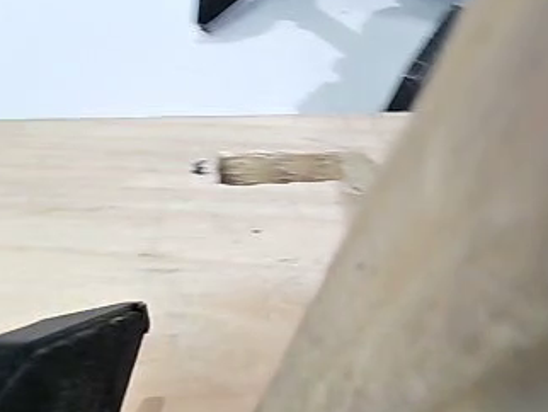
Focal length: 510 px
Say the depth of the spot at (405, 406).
60 millimetres
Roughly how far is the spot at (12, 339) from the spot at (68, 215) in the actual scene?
66 millimetres
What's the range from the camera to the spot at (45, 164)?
145 millimetres
